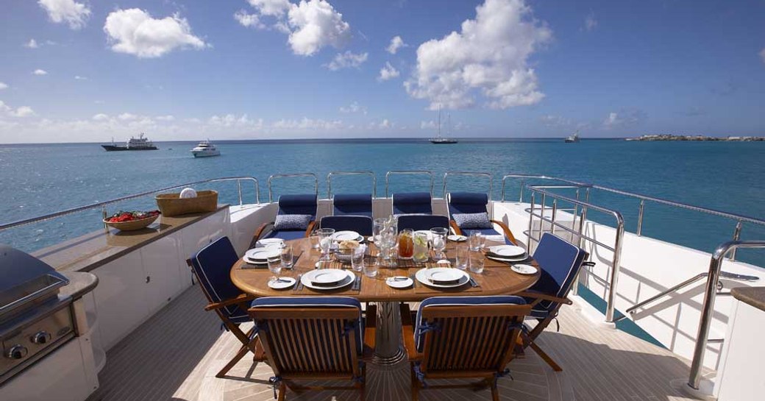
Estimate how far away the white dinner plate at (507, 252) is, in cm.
223.8
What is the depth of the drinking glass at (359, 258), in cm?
194.6
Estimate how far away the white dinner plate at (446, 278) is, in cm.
179.5
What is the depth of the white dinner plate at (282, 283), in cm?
176.8
